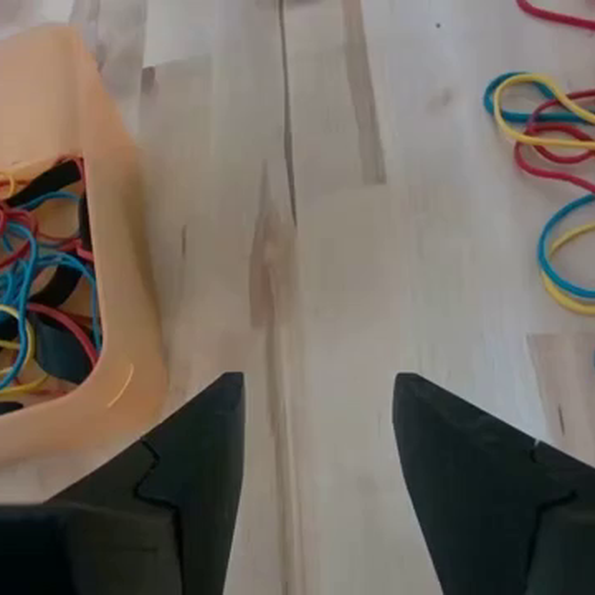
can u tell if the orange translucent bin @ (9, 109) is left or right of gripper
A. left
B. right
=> A. left
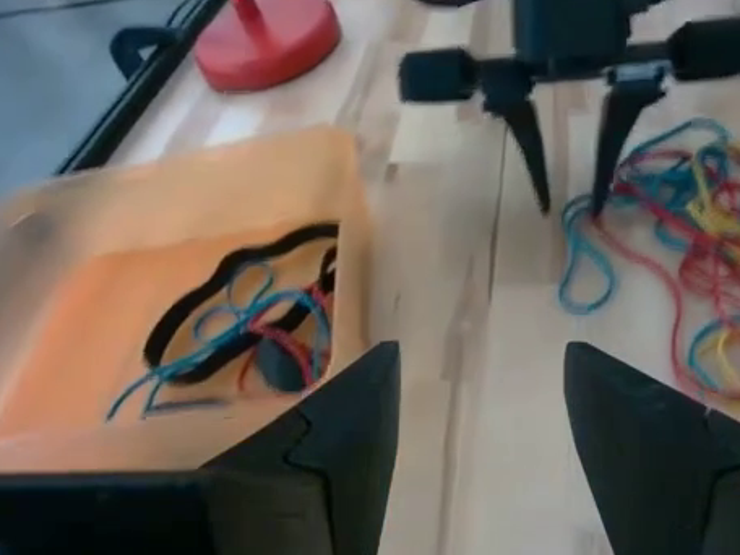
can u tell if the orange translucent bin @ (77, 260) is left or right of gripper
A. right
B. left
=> B. left
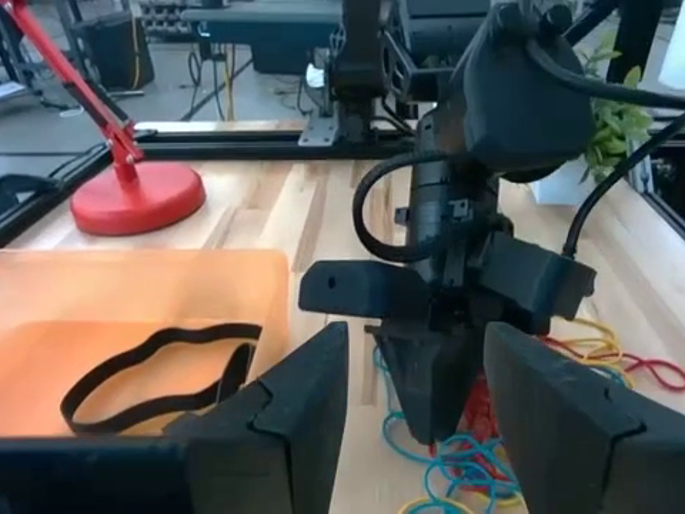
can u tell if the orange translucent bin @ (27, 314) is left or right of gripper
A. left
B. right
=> A. left
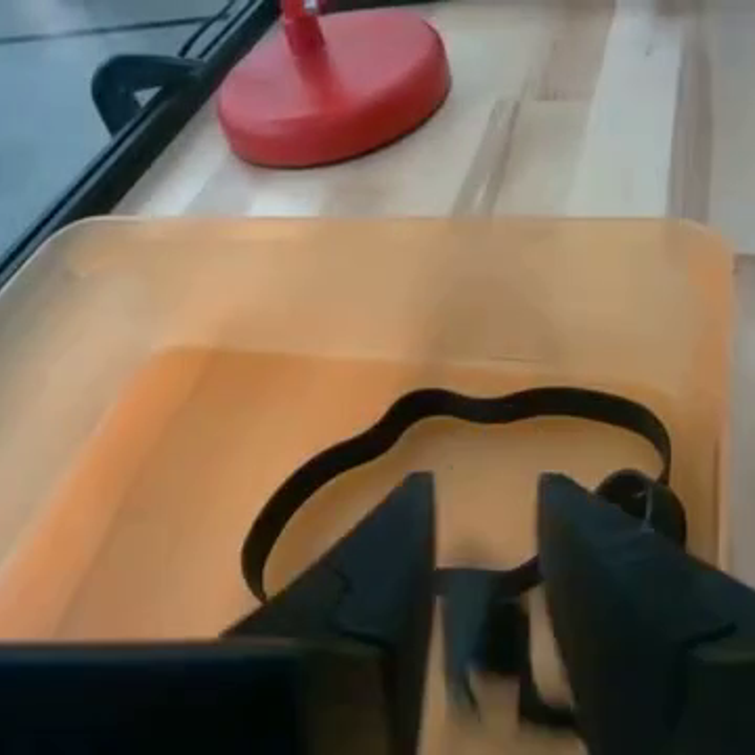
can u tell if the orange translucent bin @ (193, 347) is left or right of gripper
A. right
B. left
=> B. left
